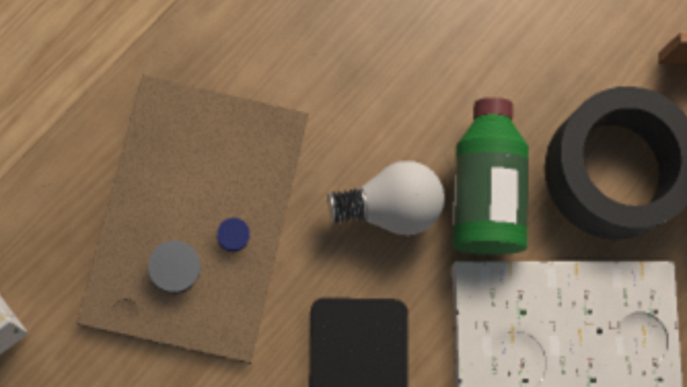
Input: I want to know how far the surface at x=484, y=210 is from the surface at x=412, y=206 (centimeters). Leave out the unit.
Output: 5.3
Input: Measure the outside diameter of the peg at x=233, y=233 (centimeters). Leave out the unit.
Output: 2.4
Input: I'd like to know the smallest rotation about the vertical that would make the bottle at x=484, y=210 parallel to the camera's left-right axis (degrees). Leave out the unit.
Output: 87
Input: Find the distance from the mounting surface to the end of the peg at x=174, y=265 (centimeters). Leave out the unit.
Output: 1.3
